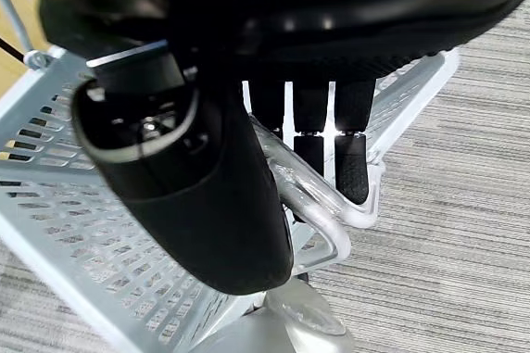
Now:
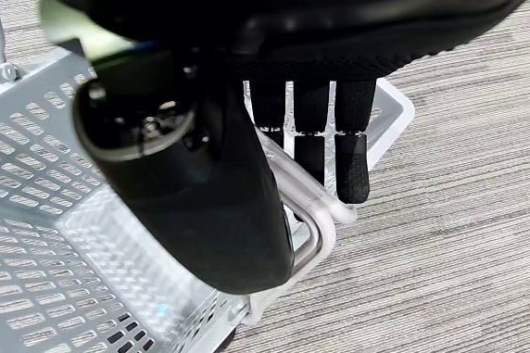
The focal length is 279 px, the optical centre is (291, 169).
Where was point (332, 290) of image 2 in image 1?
[416, 294]
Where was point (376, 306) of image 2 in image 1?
[453, 326]
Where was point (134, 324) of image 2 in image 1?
hidden
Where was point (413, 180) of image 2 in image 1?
[529, 232]
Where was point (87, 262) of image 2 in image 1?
hidden
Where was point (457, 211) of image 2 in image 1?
out of view
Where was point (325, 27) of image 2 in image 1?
on the gripper
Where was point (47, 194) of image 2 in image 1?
hidden
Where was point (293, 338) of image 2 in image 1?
[369, 317]
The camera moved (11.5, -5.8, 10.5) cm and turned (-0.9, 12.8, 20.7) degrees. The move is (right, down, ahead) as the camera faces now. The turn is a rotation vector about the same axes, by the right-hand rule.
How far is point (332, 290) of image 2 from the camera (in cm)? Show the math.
Match in image 1: (416, 294)
Lens distortion: small
Corrected for the turn = (416, 294) rotated by (0.9, -12.8, -20.7) degrees = (379, 242)
Shift in y = 242 - 290 = -48 px
Pixels from centre = 242 - 169 = 73 px
Depth = (focal length × move down - pixels from centre × move ahead) / shift = (279 × (-5.8) - 73 × 10.5) / (-48) = (-1618.2 - 766.5) / (-48) = -2384.7 / (-48) = 49.7 cm
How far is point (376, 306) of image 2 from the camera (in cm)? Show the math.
Match in image 1: (453, 326)
Lens distortion: small
Corrected for the turn = (453, 326) rotated by (0.9, -12.8, -20.7) degrees = (416, 255)
Shift in y = 255 - 306 = -51 px
Pixels from centre = 255 - 169 = 86 px
Depth = (focal length × move down - pixels from centre × move ahead) / shift = (279 × (-5.8) - 86 × 10.5) / (-51) = (-1618.2 - 903) / (-51) = -2521.2 / (-51) = 49.4 cm
